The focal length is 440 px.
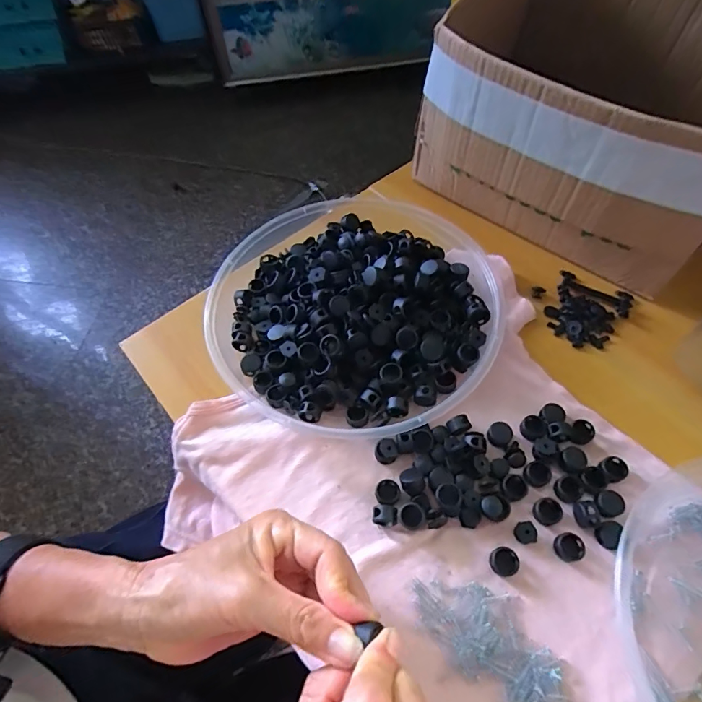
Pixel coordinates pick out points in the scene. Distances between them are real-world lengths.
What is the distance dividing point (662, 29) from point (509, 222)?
23.1 centimetres

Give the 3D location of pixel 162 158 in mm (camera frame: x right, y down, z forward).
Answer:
(-567, -580, 1320)

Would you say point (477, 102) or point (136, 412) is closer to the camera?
point (477, 102)

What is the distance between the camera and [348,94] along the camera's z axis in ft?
4.718

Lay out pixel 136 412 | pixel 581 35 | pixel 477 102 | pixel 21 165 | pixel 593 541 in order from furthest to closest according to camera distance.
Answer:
pixel 21 165 > pixel 136 412 > pixel 581 35 > pixel 477 102 > pixel 593 541

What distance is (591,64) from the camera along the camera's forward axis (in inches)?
18.14

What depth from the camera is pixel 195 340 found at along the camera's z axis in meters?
0.391

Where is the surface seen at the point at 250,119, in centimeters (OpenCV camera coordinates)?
(-33.7, -77.4, 146.4)

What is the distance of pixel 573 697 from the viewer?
0.248 metres

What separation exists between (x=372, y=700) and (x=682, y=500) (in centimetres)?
25.3

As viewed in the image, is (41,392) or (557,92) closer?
(557,92)

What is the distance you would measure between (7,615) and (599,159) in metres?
0.471

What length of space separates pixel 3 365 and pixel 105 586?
976 mm

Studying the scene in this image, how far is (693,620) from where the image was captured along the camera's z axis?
26.5 centimetres

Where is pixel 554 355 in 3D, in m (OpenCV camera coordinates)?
(0.171, 0.004, 0.367)

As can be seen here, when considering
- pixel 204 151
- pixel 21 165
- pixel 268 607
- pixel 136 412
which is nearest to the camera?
pixel 268 607

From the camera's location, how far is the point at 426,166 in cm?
45.4

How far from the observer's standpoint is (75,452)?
0.865 meters

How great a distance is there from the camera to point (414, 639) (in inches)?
10.41

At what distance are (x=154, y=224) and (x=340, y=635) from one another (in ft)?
3.979

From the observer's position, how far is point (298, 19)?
1240 mm

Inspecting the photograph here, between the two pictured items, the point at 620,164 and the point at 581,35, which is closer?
the point at 620,164

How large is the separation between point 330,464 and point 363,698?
15.9cm
